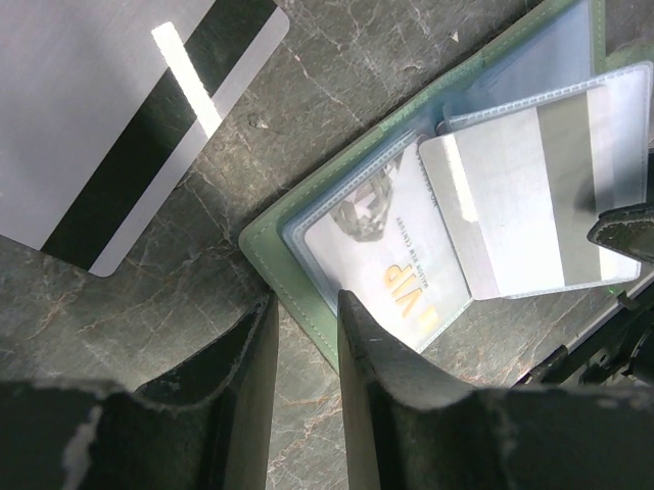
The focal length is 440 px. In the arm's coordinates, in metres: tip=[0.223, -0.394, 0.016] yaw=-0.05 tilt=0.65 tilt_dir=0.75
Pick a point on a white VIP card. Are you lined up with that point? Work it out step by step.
White VIP card: at (388, 259)
Spot straight below the gripper: (303, 299)
Offset right in the image ≈ 0.032 m
Offset up in the image ≈ 0.010 m
Image right, in the arm's axes = (cos(yaw), sin(yaw)) = (cos(-0.05), sin(-0.05)) = (0.999, -0.050)
Image up, in the arm's axes = (-sin(yaw), cos(yaw)) = (0.050, 0.999)
Move = offset right × image right + offset up × image up = 0.032 × (0.999, -0.050) + 0.010 × (0.050, 0.999) = (0.032, 0.008) m
New position = tip + move = (0.223, -0.394) + (0.032, 0.008) = (0.255, -0.386) m
Distance to move = √(0.032² + 0.008²) = 0.033 m
Lined up (within 0.02 m)? 0.033 ≥ 0.02, so no
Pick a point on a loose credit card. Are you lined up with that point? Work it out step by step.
Loose credit card: at (76, 124)
Spot straight below the gripper: (303, 299)
Offset right in the image ≈ -0.057 m
Offset up in the image ≈ 0.062 m
Image right, in the arm's axes = (cos(yaw), sin(yaw)) = (cos(-0.05), sin(-0.05)) = (0.999, -0.050)
Image up, in the arm's axes = (-sin(yaw), cos(yaw)) = (0.050, 0.999)
Move = offset right × image right + offset up × image up = -0.057 × (0.999, -0.050) + 0.062 × (0.050, 0.999) = (-0.054, 0.065) m
New position = tip + move = (0.223, -0.394) + (-0.054, 0.065) = (0.169, -0.329) m
Distance to move = √((-0.054)² + 0.065²) = 0.085 m
Lined up (within 0.02 m)? 0.085 ≥ 0.02, so no
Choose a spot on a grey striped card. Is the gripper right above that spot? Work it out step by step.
Grey striped card: at (524, 193)
Spot straight below the gripper: (303, 299)
Offset right in the image ≈ 0.071 m
Offset up in the image ≈ 0.033 m
Image right, in the arm's axes = (cos(yaw), sin(yaw)) = (cos(-0.05), sin(-0.05)) = (0.999, -0.050)
Image up, in the arm's axes = (-sin(yaw), cos(yaw)) = (0.050, 0.999)
Move = offset right × image right + offset up × image up = 0.071 × (0.999, -0.050) + 0.033 × (0.050, 0.999) = (0.073, 0.029) m
New position = tip + move = (0.223, -0.394) + (0.073, 0.029) = (0.296, -0.365) m
Distance to move = √(0.073² + 0.029²) = 0.079 m
Lined up (within 0.02 m)? 0.079 ≥ 0.02, so no
